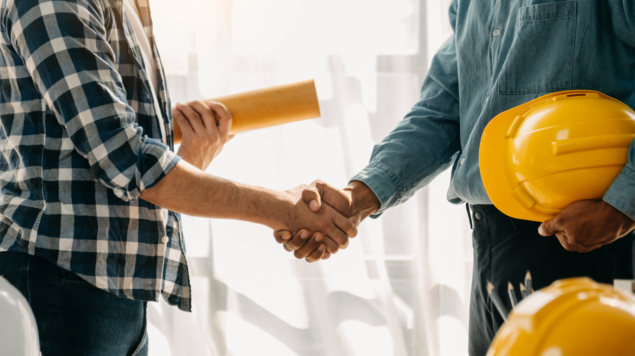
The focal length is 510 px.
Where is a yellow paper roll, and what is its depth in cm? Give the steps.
Pixel: (268, 107)
Opposite edges: (174, 126), (316, 97)
Span in pixels = sqrt((316 - 174)^2 + (126 - 97)^2) = 145 px
Physical span: about 35.0 cm
Depth = focal length * physical span / span in pixels = 510 * 35.0 / 145 = 123.1 cm
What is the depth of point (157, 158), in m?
0.967
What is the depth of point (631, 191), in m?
0.724
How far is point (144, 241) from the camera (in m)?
1.010
